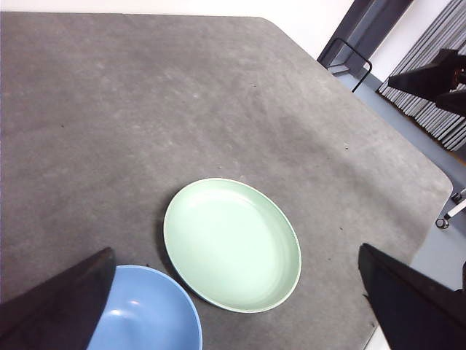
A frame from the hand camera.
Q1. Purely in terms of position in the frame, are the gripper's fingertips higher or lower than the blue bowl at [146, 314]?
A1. The gripper's fingertips are higher in the frame.

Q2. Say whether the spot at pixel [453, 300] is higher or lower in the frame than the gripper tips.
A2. The spot at pixel [453, 300] is lower in the frame.

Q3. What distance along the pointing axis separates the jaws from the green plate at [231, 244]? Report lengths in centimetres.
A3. It's 29.4 cm.

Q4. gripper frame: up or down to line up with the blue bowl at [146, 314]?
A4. In the gripper's own frame, pointing straight at the blue bowl at [146, 314] requires the gripper to move down.

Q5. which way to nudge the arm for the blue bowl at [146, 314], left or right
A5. My answer: left.

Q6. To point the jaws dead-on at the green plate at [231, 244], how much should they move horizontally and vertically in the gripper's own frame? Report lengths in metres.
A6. Move the gripper 0.010 m to the left and 0.181 m down.

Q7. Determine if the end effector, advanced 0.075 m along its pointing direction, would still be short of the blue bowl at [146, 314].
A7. Yep.

